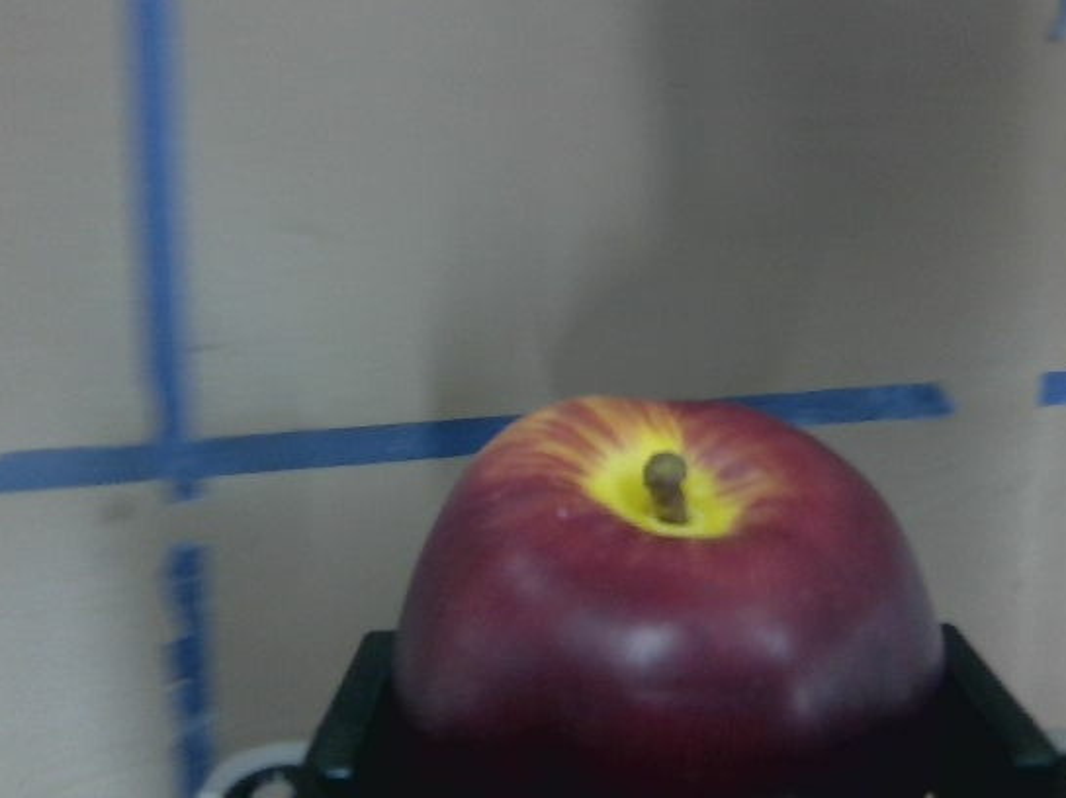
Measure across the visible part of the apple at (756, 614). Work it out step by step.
Real size ≈ 8.9 cm
Edge pixels: (431, 534), (941, 661)
Apparent size = √((941 - 431)² + (661 - 534)²) = 526 px
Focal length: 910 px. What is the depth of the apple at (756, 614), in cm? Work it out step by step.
Depth = focal length · real size / apparent size = 910 · 8.9 / 526 = 15.4 cm
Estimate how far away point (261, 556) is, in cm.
23.5
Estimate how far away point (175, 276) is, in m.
0.224
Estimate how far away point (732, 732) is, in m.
0.114
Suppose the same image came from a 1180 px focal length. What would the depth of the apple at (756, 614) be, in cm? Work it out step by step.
Depth = focal length · real size / apparent size = 1180 · 8.9 / 526 = 20.0 cm
